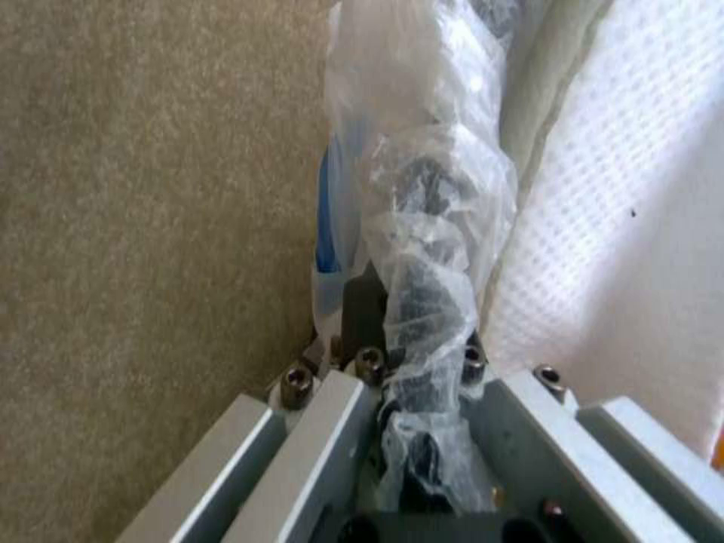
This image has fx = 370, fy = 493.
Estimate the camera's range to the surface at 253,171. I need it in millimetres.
approximately 352 mm
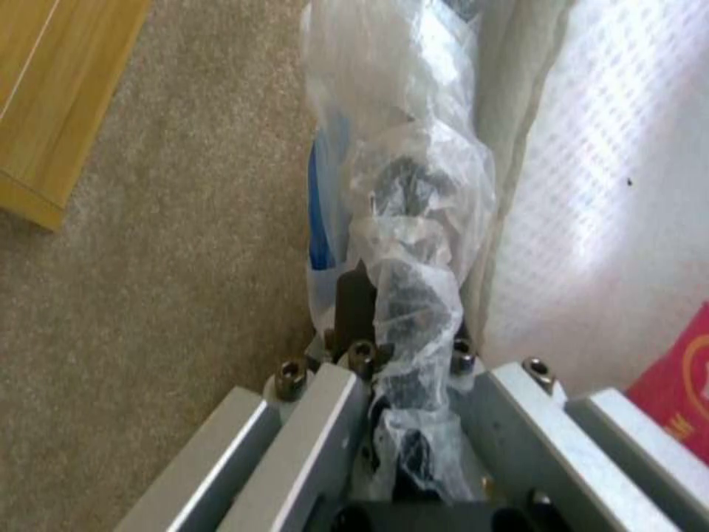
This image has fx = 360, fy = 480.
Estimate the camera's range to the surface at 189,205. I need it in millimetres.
approximately 347 mm
